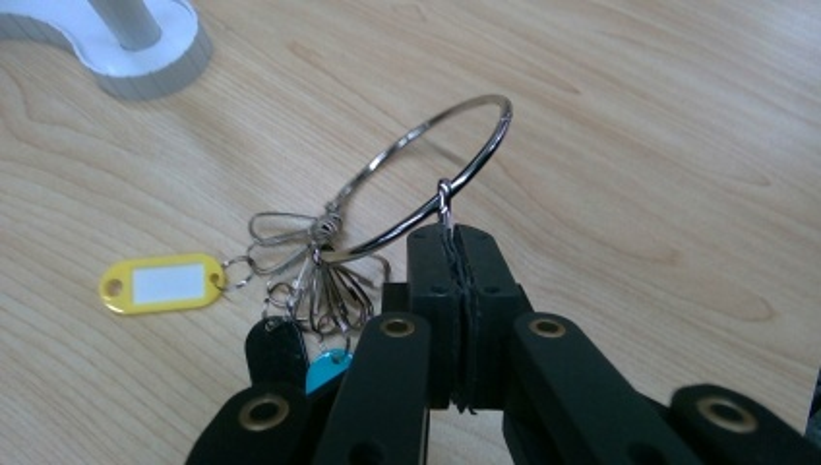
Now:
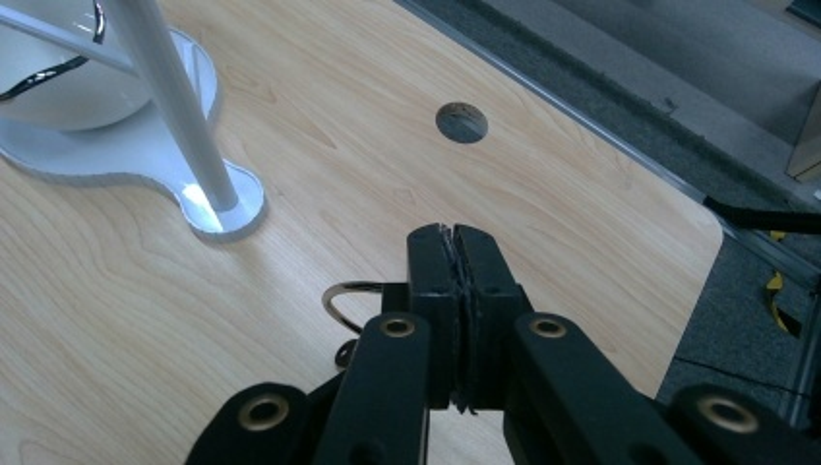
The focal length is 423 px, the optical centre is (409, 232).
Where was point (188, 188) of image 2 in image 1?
[86, 26]
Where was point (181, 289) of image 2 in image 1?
[89, 166]
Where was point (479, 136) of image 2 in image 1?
out of view
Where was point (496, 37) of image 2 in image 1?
out of view
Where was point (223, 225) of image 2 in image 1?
[139, 66]
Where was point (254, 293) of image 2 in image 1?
[199, 159]
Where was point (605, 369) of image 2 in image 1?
on the gripper
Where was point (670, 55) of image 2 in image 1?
out of view
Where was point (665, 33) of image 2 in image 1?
out of view
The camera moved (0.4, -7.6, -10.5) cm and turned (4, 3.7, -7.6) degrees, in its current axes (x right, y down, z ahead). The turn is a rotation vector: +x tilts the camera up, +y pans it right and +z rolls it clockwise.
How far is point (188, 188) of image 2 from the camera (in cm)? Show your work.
Match in image 1: (86, 26)
Lens distortion: small
Without the rotation = (86, 26) rotated by (-4, -3.7, 7.6) degrees = (82, 9)
Parallax in y = 9 − 188 = -179 px
Pixels from centre = 9 − 232 = -223 px
Depth = (focal length × move down − pixels from centre × move ahead) / parallax = (423 × (-7.6) − (-223) × (-10.5)) / (-179) = (-3214.8 − 2341.5) / (-179) = -5556.3 / (-179) = 31.0 cm
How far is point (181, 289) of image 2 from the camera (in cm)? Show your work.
Match in image 1: (89, 166)
Lens distortion: small
Without the rotation = (89, 166) rotated by (-4, -3.7, 7.6) degrees = (59, 148)
Parallax in y = 148 − 289 = -141 px
Pixels from centre = 148 − 232 = -84 px
Depth = (focal length × move down − pixels from centre × move ahead) / parallax = (423 × (-7.6) − (-84) × (-10.5)) / (-141) = (-3214.8 − 882) / (-141) = -4096.8 / (-141) = 29.1 cm
